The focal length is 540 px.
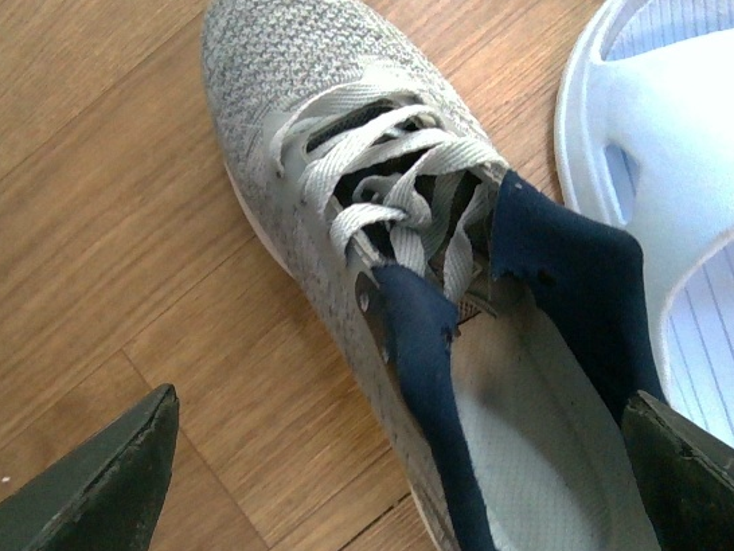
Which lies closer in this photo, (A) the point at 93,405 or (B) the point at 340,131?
(B) the point at 340,131

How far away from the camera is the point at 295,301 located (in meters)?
0.225

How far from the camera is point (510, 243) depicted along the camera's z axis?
141mm

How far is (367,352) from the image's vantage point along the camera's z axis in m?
0.132

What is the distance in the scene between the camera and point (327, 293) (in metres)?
0.147

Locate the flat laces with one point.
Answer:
[385, 184]

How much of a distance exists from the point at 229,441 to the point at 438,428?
13.4 centimetres

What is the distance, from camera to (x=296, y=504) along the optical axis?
21.0 cm

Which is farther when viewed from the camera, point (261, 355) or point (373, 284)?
point (261, 355)

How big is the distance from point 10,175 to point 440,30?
0.209 meters

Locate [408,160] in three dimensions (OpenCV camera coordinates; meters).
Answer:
(0.011, -0.032, 0.148)

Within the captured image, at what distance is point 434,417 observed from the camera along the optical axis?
4.24 inches

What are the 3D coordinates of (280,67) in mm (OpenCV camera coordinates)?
(-28, -67, 172)

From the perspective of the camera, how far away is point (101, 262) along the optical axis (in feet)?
0.771

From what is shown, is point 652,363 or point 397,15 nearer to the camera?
point 652,363

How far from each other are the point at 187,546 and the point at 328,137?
6.67 inches

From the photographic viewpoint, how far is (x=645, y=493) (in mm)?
91

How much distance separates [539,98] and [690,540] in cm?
19.0

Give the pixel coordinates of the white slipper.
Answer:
(694, 157)
